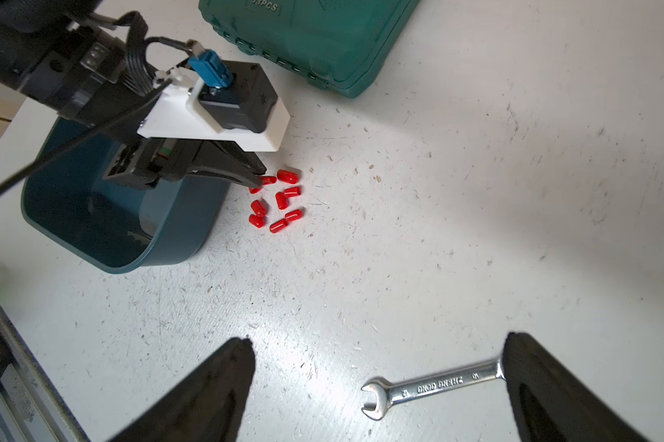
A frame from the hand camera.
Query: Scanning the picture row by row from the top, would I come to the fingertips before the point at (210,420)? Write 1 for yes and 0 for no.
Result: 1
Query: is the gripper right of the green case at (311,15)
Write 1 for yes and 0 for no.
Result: 1
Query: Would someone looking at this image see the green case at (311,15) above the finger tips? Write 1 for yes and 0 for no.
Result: 1
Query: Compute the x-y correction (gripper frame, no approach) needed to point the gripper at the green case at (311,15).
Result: left by 6.4 cm, then up by 11.4 cm
